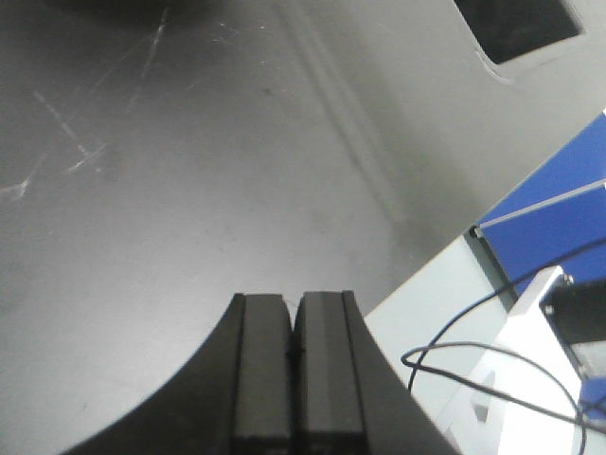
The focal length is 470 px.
Query: I want to know how far the countertop at (190, 171) is from the camera. Answer in inches. Roughly is fine.
Result: Approximately 12 in.
Query: How long would a straight line from point (449, 116) to the countertop at (190, 171) be in inches? Roughly is fine.
Result: They're about 13 in apart.
Query: depth from camera for point (206, 227)
Answer in inches. Roughly is fine.
Result: It's roughly 12 in from the lens.
